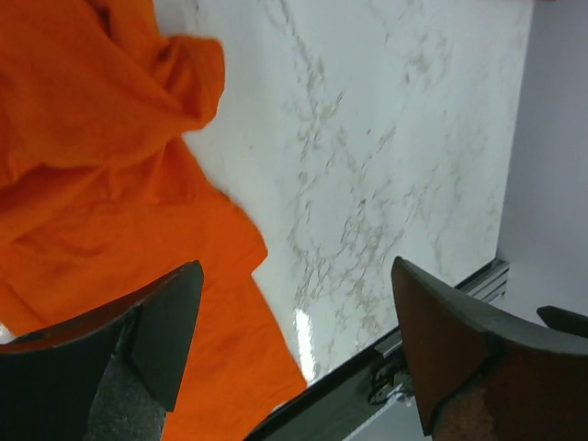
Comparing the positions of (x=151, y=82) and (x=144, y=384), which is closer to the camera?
(x=144, y=384)

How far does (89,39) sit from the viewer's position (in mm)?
181

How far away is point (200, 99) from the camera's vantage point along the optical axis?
0.724 ft

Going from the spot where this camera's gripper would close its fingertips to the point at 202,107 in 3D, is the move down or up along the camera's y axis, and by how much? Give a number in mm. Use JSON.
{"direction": "up", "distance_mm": 89}

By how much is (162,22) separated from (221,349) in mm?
287

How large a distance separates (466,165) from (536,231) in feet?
0.836

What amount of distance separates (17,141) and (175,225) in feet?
0.376

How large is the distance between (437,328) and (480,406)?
0.025 meters

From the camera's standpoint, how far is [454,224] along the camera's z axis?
1.860 ft

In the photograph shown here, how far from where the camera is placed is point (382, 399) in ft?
1.896

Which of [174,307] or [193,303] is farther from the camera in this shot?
[193,303]

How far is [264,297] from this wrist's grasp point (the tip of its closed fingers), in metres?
0.237

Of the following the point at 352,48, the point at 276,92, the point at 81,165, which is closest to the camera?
the point at 81,165

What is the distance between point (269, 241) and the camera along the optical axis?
360 mm

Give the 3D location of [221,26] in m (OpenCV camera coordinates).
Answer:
(-0.059, -0.149, 0.272)

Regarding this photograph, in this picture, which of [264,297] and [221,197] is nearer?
[221,197]

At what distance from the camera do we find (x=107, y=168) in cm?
23.4

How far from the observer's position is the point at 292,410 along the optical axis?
0.471 metres

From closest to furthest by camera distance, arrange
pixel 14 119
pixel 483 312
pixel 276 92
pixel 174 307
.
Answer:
pixel 483 312 → pixel 174 307 → pixel 14 119 → pixel 276 92

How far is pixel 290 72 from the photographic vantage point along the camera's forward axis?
31.8 cm

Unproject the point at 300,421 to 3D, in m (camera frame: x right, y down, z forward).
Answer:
(0.002, 0.265, 0.477)

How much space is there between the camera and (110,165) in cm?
21.4

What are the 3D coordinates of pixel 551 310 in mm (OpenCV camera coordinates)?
(218, 77, 308)

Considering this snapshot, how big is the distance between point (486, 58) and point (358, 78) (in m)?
0.242

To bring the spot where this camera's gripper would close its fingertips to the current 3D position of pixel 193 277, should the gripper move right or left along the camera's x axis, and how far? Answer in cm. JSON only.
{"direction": "left", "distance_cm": 3.8}

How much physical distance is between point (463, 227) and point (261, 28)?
0.451 meters

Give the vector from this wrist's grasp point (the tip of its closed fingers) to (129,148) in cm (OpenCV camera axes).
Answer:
(-9.8, -6.2, 6.1)
